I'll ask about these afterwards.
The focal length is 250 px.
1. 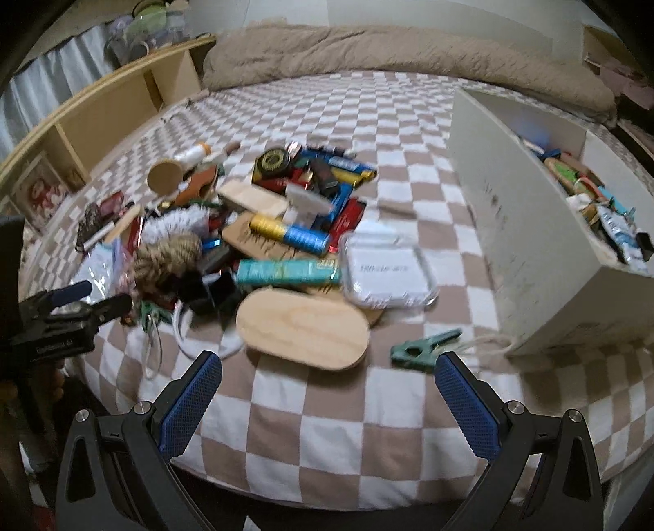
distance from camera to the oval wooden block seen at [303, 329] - 158 millimeters.
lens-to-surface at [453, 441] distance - 122 millimeters.
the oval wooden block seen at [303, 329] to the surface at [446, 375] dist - 93 millimeters.
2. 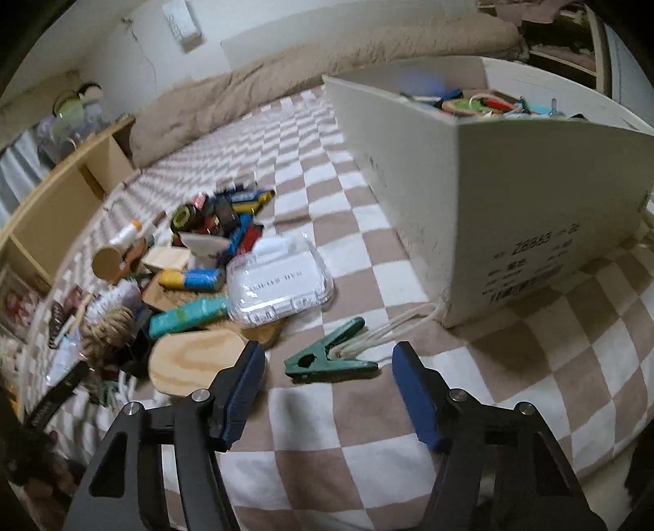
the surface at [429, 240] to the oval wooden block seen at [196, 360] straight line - 149 millimeters.
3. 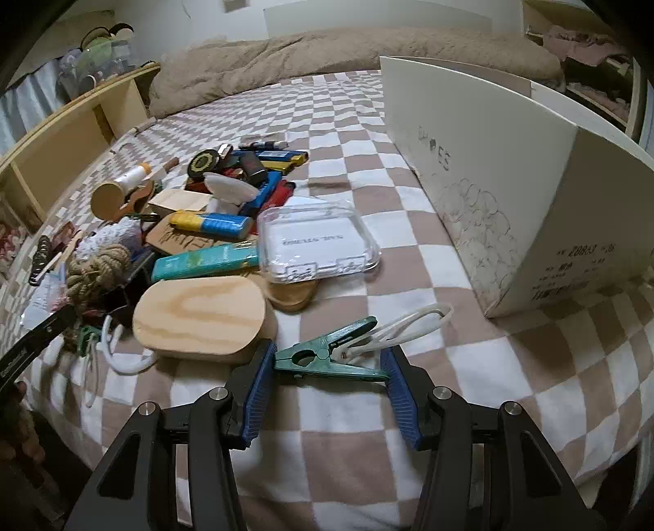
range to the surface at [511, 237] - 93 millimeters.
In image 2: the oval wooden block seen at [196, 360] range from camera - 136 millimeters.
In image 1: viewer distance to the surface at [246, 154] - 394 millimeters.
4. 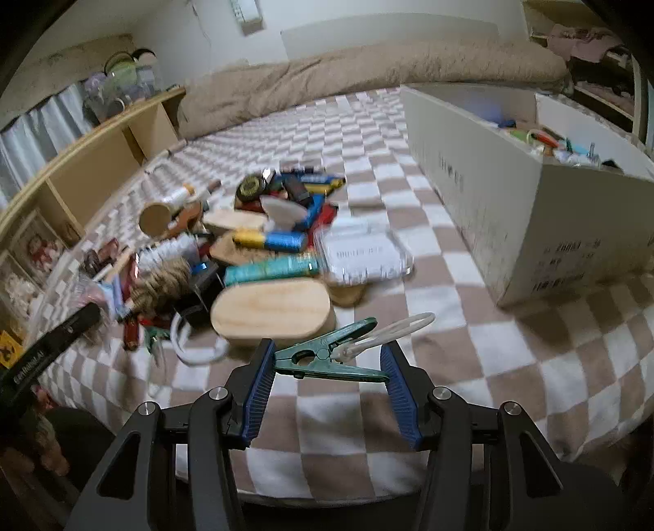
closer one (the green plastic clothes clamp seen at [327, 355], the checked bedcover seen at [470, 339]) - The green plastic clothes clamp.
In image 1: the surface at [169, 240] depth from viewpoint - 211 millimeters.
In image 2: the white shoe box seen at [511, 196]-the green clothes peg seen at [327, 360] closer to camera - The white shoe box.
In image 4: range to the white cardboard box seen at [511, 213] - 115 millimeters.
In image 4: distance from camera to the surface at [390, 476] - 111 millimeters.
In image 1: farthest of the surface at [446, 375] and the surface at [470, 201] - The surface at [470, 201].
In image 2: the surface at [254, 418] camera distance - 127 millimeters.
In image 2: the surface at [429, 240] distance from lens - 112 millimeters.
